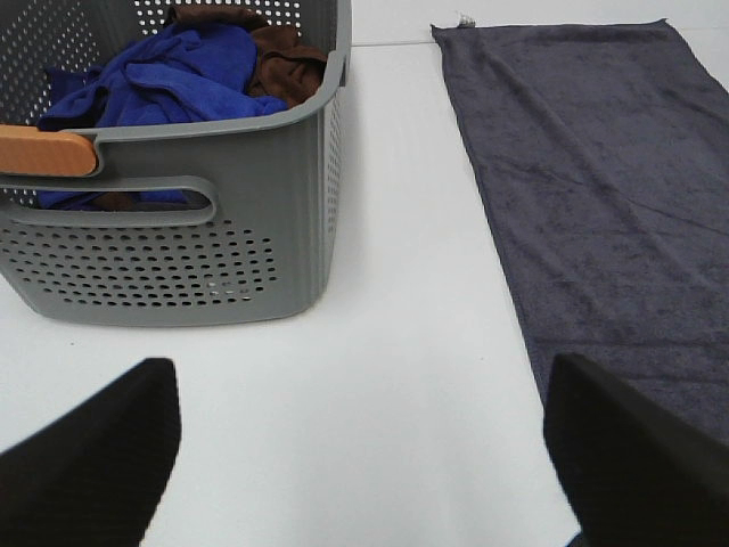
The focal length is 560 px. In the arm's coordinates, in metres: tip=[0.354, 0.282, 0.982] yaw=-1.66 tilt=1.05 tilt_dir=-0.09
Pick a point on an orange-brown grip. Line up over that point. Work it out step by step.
Orange-brown grip: pixel (44, 152)
Going straight down, the gripper lands: below the image
Error right in the image ≈ -0.153 m
Error up in the image ≈ 0.159 m
Image right, in the arm's axes = (cos(yaw), sin(yaw)) = (cos(-1.66), sin(-1.66)) = (-0.089, -0.996)
Image up, in the arm's axes = (-sin(yaw), cos(yaw)) = (0.996, -0.089)
Move = error right × image right + error up × image up = -0.153 × (-0.089, -0.996) + 0.159 × (0.996, -0.089) = (0.172, 0.138) m
Target = tip + move = (0.354, 0.282) + (0.172, 0.138) = (0.526, 0.420) m
Length of the move = √(0.172² + 0.138²) = 0.221 m
Lined up already (within 0.02 m)? 0.221 ≥ 0.02, so no
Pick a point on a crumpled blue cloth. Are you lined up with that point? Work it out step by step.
Crumpled blue cloth: pixel (172, 75)
Going straight down, the gripper lands: below the image
Error right in the image ≈ -0.156 m
Error up in the image ≈ 0.364 m
Image right, in the arm's axes = (cos(yaw), sin(yaw)) = (cos(-1.66), sin(-1.66)) = (-0.089, -0.996)
Image up, in the arm's axes = (-sin(yaw), cos(yaw)) = (0.996, -0.089)
Move = error right × image right + error up × image up = -0.156 × (-0.089, -0.996) + 0.364 × (0.996, -0.089) = (0.376, 0.123) m
Target = tip + move = (0.354, 0.282) + (0.376, 0.123) = (0.730, 0.405) m
Length of the move = √(0.376² + 0.123²) = 0.396 m
Lined up (within 0.02 m)? 0.396 ≥ 0.02, so no
